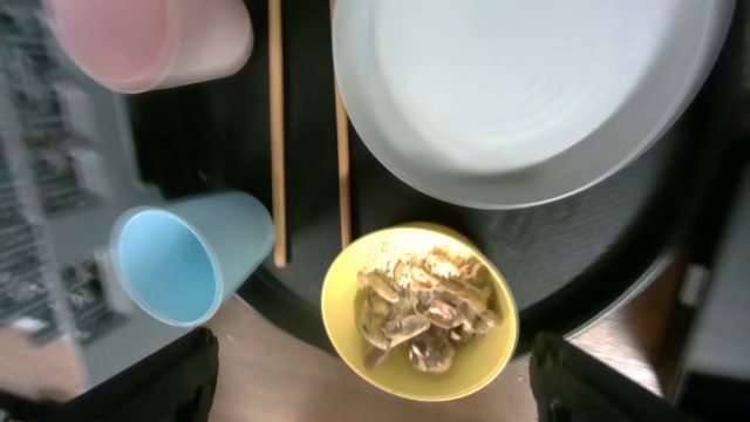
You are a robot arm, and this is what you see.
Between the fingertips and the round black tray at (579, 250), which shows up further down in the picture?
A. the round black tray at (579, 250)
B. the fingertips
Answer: B
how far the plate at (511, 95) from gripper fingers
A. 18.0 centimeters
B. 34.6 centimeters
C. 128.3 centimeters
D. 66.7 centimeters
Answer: A
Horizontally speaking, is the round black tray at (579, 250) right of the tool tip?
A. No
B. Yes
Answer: B
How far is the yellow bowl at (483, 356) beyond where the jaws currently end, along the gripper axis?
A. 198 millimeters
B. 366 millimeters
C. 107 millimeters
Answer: C
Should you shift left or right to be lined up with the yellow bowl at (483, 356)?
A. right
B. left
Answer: A
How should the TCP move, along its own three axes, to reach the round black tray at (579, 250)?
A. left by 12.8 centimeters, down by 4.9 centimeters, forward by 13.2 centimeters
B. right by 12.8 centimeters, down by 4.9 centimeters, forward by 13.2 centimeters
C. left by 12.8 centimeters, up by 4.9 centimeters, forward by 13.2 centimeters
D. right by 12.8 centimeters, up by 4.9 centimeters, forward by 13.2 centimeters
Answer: B
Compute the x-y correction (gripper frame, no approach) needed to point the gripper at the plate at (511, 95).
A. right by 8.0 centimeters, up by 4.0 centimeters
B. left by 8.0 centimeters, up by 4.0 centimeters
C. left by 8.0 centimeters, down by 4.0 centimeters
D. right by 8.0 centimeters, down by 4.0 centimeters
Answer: A
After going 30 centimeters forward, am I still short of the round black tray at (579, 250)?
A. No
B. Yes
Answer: A
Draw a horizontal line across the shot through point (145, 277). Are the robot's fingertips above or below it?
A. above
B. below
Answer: B
